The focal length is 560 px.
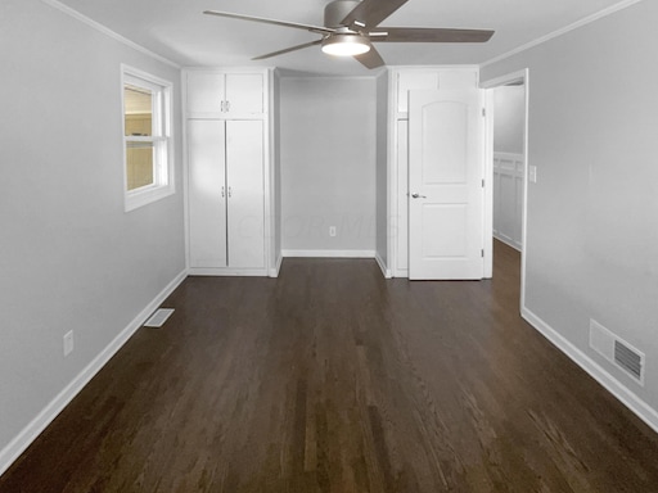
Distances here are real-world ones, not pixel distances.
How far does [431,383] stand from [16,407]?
218 cm

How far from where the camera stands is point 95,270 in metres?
3.47

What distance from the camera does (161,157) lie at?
17.3ft

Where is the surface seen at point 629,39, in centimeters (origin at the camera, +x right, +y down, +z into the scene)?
(159, -110, 295)

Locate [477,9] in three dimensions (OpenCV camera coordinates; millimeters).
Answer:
(825, -1319, 3070)

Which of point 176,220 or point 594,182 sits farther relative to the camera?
point 176,220

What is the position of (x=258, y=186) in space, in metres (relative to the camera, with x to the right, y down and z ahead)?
(-0.72, -0.62, 5.72)

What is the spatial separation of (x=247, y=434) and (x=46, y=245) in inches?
54.8

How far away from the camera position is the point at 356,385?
330 centimetres

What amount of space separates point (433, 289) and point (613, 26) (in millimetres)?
2900

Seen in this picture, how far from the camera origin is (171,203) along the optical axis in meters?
5.29

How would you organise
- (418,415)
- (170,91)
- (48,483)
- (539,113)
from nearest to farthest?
(48,483) < (418,415) < (539,113) < (170,91)

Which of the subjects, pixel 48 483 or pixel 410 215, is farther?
pixel 410 215

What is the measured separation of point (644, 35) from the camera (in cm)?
282

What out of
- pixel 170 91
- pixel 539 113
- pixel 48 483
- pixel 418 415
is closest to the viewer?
pixel 48 483

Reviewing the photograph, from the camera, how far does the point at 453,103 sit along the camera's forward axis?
5440 millimetres

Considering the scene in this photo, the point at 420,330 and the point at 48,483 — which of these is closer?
the point at 48,483

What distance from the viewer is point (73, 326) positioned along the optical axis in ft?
10.4

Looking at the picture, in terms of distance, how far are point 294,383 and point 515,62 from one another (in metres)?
3.11

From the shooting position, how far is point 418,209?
5.60 m

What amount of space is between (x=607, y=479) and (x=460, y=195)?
3538 millimetres

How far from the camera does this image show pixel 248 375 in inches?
135

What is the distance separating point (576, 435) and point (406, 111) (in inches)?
145
